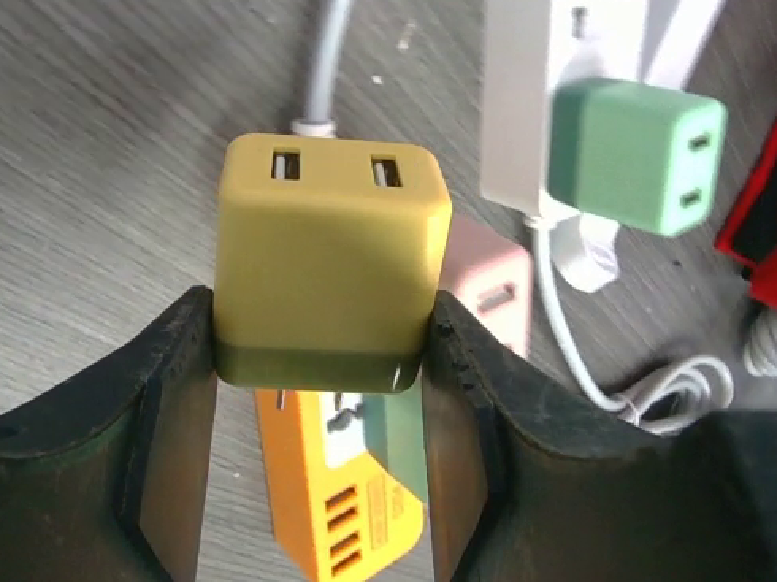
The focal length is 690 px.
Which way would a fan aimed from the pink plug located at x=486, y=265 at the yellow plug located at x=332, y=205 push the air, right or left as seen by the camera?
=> Left
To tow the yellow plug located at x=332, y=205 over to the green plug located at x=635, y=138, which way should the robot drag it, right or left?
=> Right
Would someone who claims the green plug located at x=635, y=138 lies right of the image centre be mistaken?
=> No
